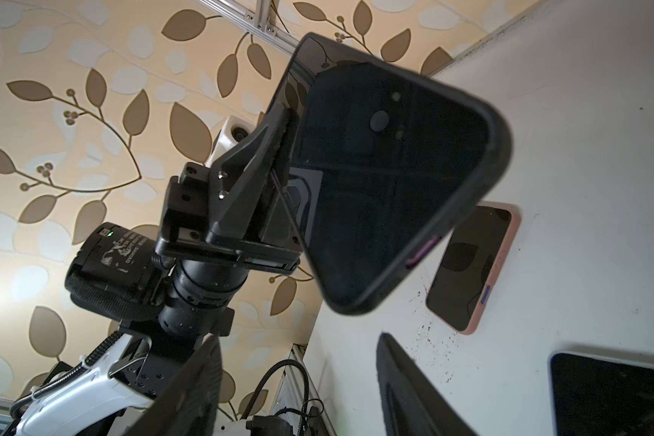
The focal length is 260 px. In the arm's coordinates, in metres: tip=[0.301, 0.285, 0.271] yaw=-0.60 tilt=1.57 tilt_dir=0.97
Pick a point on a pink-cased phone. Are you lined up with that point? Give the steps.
Pink-cased phone: pixel (472, 268)
Where the gripper would land, going straight down: below the image
Offset right in the image ≈ -0.008 m
Offset up in the image ≈ 0.185 m
Image right, in the arm's axes = (cos(yaw), sin(yaw)) = (cos(-0.60), sin(-0.60)) = (0.825, -0.565)
Image up, in the arm's axes = (-sin(yaw), cos(yaw)) = (0.565, 0.825)
Move = offset right × image right + offset up × image up = -0.008 × (0.825, -0.565) + 0.185 × (0.565, 0.825) = (0.098, 0.157) m
Target = tip + move = (0.301, 0.285) + (0.098, 0.157) = (0.399, 0.442) m
Distance to move = √(0.098² + 0.157²) = 0.185 m
Lined up (within 0.02 m)? 0.185 ≥ 0.02, so no
